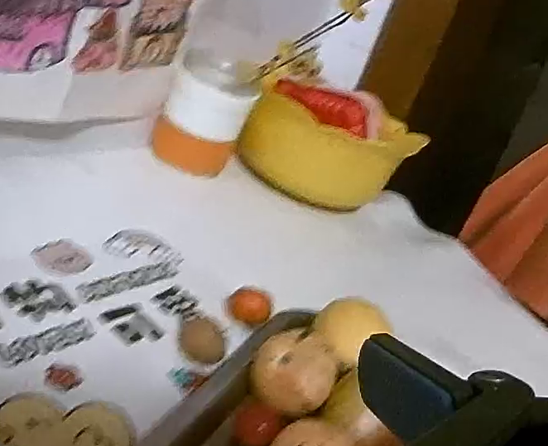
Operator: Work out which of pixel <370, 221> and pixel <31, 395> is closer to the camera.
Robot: Pixel <31, 395> is nearer.
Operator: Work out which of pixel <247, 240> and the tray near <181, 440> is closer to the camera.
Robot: The tray near <181, 440> is nearer.
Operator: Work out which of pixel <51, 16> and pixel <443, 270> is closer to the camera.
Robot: Pixel <51, 16> is nearer.
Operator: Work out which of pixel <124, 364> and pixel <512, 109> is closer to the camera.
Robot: Pixel <124, 364> is nearer.
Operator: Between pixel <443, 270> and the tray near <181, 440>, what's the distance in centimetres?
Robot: The distance is about 42.2cm.
